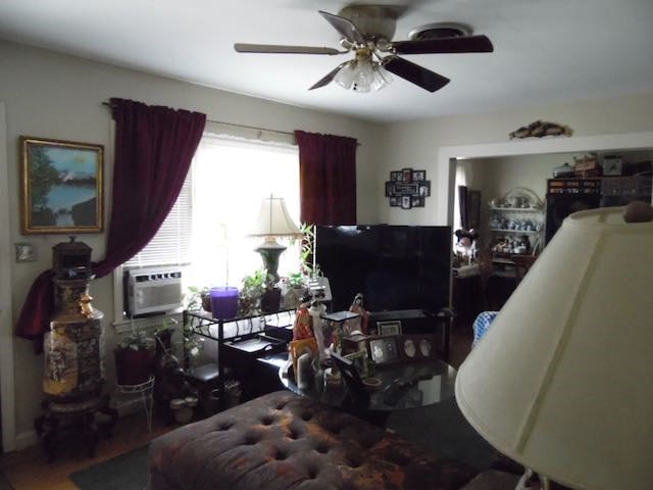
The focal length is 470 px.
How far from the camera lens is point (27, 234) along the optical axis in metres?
2.88

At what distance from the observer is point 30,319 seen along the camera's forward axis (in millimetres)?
2840

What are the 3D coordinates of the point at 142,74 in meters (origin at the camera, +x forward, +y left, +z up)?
(3.37, 1.33, 1.23)

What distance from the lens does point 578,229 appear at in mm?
528

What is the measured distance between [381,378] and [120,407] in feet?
6.53

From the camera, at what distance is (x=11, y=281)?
285 cm

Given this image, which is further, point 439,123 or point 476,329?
point 439,123

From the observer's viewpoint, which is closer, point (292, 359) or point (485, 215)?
point (292, 359)

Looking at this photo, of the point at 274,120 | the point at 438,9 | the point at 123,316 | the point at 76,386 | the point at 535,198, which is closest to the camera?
the point at 438,9

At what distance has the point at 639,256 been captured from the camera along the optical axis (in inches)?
18.5

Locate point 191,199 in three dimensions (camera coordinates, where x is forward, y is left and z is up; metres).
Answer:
(3.73, 1.08, 0.36)

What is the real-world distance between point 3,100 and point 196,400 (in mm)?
2249

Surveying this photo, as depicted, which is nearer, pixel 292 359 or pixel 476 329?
pixel 292 359

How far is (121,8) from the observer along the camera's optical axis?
2307mm

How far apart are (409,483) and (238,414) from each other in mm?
889

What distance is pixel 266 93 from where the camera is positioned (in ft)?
13.1

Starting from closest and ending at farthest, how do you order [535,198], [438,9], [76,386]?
[438,9], [76,386], [535,198]

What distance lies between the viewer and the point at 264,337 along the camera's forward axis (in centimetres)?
371

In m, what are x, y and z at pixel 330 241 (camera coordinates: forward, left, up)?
(4.33, -0.03, 0.03)

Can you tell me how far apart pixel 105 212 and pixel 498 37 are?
8.93ft

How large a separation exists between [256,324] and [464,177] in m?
4.39

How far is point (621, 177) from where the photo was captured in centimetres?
539

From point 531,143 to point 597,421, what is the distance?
14.5 feet
